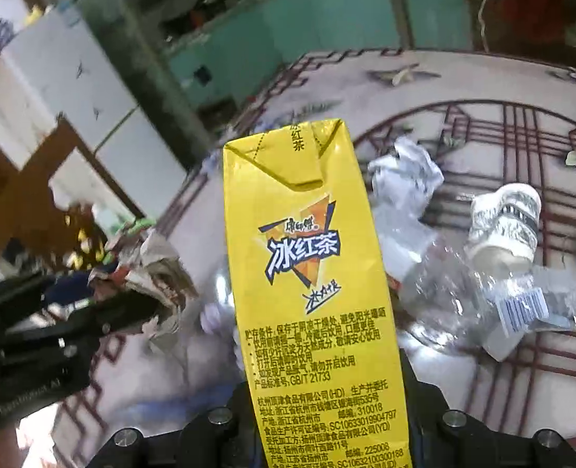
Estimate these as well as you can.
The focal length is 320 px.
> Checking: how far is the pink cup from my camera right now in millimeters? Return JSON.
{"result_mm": null}
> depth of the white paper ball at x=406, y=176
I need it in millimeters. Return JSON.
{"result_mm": 257}
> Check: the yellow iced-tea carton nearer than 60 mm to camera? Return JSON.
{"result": false}
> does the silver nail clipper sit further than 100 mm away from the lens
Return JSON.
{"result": null}
